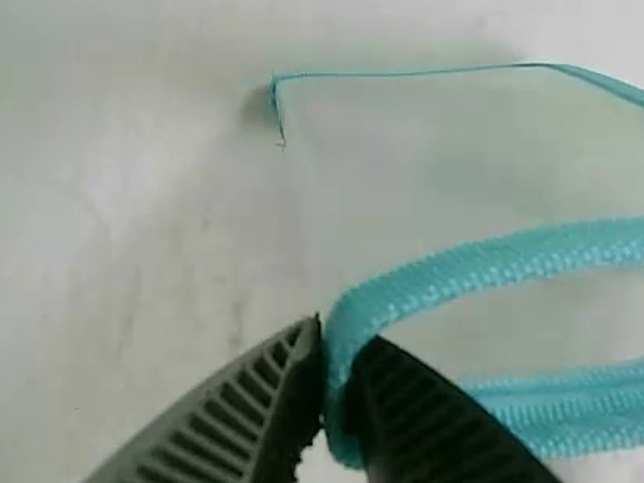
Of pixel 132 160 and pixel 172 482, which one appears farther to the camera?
pixel 132 160

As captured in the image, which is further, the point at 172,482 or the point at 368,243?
the point at 368,243

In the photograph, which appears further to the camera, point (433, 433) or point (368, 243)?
point (368, 243)

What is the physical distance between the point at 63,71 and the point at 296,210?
11.7 cm

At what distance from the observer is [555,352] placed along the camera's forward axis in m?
0.28

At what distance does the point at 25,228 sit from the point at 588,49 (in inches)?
10.36

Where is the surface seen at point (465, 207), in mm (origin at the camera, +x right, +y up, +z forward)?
(56, 13, 272)

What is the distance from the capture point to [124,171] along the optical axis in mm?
305

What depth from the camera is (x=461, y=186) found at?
27.4 centimetres

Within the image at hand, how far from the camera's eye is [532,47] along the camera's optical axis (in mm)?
321

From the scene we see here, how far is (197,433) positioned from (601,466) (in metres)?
0.26

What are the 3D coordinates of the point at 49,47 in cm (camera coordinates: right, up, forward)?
(-11.7, 8.4, 30.8)

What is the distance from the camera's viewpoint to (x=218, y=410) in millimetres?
109

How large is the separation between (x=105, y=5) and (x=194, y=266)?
0.12 meters

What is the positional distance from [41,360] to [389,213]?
0.505 feet

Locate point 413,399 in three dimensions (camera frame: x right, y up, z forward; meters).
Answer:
(0.014, -0.024, 0.110)

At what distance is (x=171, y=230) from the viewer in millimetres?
304

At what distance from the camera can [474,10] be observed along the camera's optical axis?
32.0cm

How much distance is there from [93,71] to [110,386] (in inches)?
5.25

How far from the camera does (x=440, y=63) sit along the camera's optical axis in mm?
317

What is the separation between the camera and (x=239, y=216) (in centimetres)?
30.6
